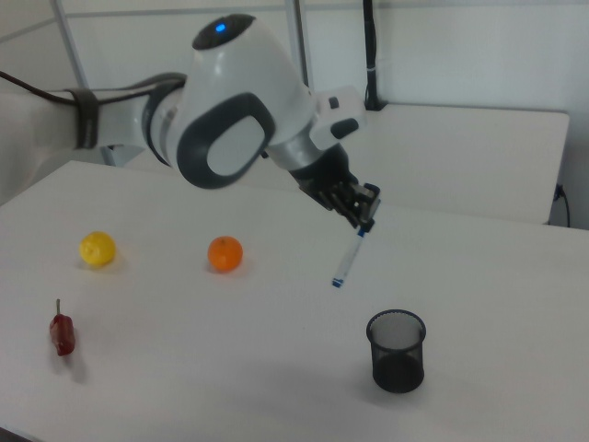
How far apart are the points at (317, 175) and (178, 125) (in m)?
0.191
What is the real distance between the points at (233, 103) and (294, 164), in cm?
12.4
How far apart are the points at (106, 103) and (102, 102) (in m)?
0.004
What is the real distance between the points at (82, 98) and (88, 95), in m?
0.009
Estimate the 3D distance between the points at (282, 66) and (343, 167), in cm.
16.4
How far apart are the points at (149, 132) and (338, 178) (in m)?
0.233
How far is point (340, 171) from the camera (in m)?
0.696
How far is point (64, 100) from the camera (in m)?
0.581
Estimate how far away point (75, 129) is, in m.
0.597
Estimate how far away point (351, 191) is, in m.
0.713
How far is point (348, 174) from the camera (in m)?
0.706
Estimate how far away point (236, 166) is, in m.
0.587
